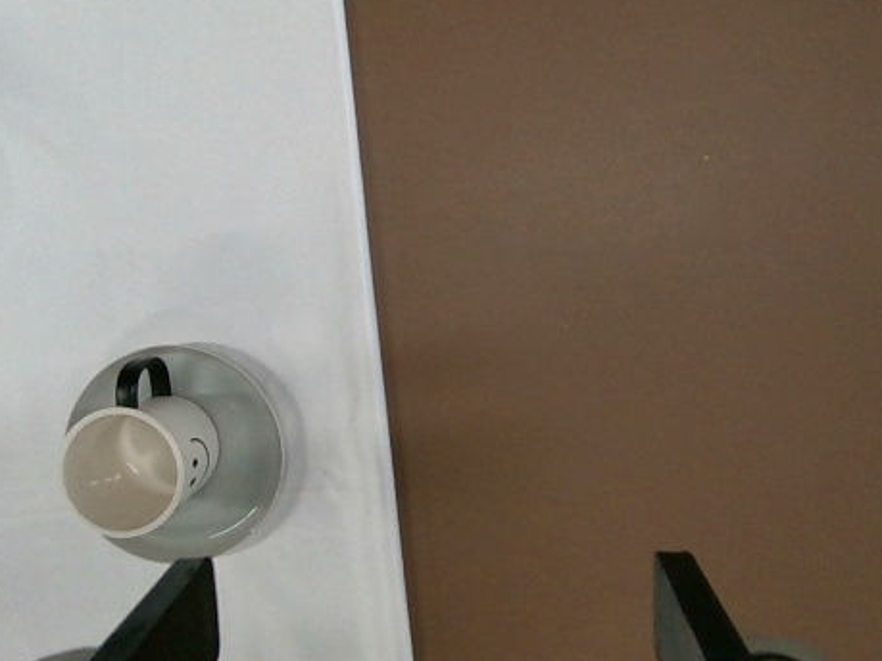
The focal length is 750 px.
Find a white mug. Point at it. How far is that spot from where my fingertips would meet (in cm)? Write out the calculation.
Where the fingertips would meet: at (436, 567), depth ~ 16.4 cm
White mug: at (137, 458), depth ~ 60.4 cm
Ahead = object depth - fingertip depth = 60.4 - 16.4 = 44.0 cm
Right of the fingertips ~ -27.3 cm
Down from the fingertips ~ 7.2 cm
Total distance = sqrt(ahead**2 + right**2 + down**2) = sqrt(44.0**2 + (-27.3)**2 + 7.2**2) = 52.3 cm
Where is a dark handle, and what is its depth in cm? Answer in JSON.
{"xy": [131, 371], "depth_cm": 58.0}
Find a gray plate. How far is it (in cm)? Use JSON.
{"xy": [225, 510], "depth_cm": 62.5}
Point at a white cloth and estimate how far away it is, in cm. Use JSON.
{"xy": [123, 102], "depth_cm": 61.1}
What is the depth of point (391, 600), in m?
0.630
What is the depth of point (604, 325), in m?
0.614
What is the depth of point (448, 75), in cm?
60.6
